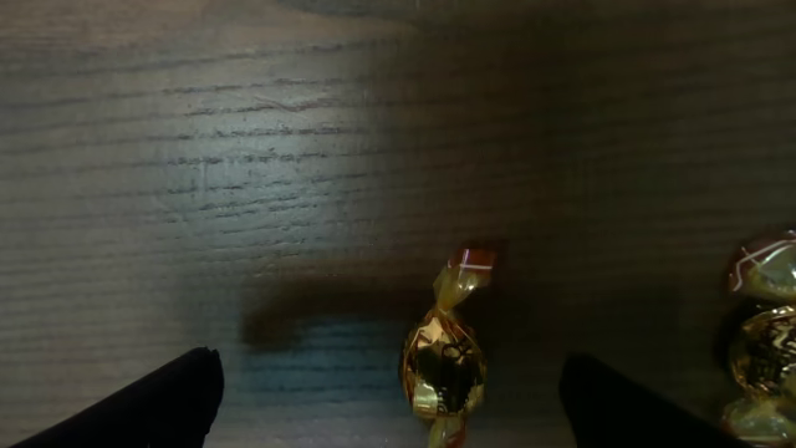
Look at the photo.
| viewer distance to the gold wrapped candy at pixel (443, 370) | 9 cm |
